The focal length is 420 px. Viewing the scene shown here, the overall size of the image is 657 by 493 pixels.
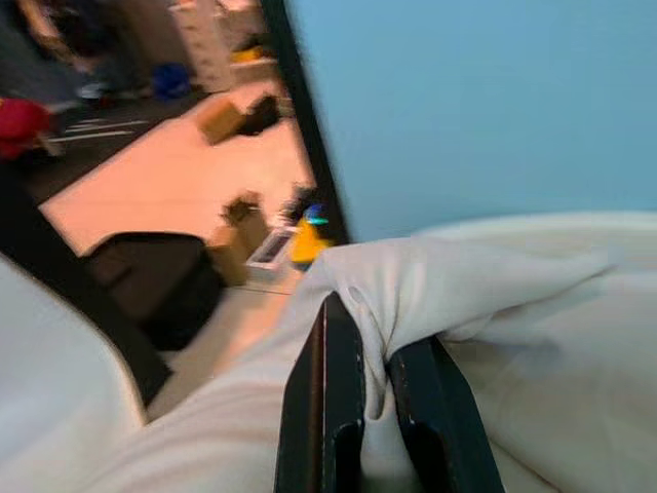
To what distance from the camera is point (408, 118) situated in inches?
11.39

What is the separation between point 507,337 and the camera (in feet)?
0.325

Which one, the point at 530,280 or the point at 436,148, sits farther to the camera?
the point at 436,148

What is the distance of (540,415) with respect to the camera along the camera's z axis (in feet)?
0.288

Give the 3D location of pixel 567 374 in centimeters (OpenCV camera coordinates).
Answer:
(5.3, 2.9, 9.1)

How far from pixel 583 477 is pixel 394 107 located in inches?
9.85

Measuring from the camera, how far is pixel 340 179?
34.7 centimetres

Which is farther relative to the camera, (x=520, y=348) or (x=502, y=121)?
(x=502, y=121)

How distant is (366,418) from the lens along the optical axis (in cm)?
7.1

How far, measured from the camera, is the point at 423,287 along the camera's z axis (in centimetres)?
8.6

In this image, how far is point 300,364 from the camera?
0.259 ft

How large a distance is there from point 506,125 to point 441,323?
224mm

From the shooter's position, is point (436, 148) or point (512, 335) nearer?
point (512, 335)

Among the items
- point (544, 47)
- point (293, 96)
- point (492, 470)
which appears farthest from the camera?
point (293, 96)

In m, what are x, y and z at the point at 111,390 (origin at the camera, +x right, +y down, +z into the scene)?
(-0.353, 0.241, 0.669)

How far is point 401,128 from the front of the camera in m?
0.295

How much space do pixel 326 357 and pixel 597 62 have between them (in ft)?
0.800

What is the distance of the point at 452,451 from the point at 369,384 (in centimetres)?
1.8

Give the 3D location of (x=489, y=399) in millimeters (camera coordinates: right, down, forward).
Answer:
(36, 35, 93)

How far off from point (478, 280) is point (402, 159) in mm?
233

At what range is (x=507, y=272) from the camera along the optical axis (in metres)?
0.093

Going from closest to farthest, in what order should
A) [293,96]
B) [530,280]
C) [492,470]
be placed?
[492,470]
[530,280]
[293,96]
